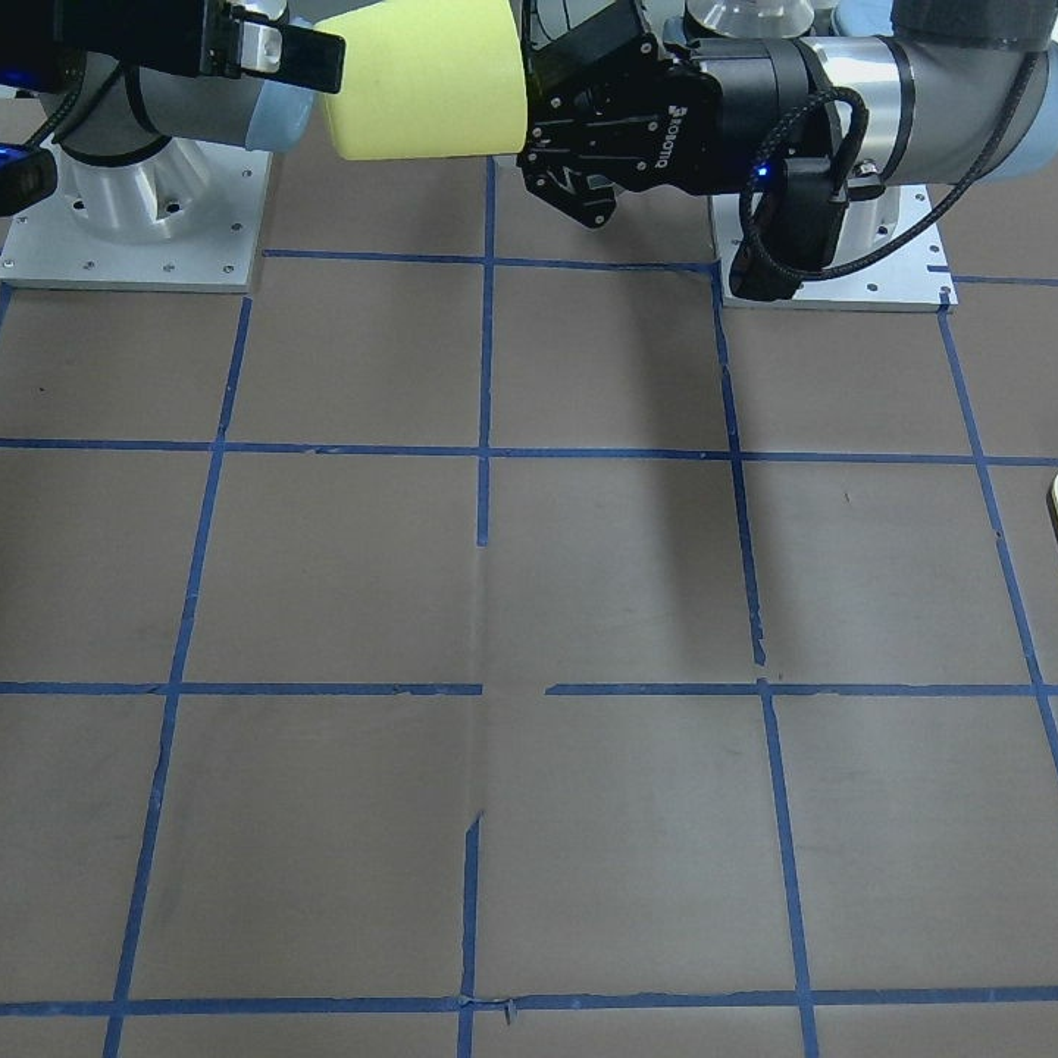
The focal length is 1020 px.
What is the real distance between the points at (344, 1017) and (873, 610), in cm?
54.1
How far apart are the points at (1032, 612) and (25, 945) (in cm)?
85.3
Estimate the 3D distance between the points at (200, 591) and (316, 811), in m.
0.225
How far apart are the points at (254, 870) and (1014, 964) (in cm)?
57.3
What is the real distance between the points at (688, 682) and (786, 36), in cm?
57.2
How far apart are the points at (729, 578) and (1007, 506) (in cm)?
28.2
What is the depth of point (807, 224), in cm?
48.1
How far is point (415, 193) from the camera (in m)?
1.140
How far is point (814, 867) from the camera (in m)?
0.794
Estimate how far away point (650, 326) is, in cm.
105.3
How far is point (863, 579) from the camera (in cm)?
91.8
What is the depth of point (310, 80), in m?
0.411
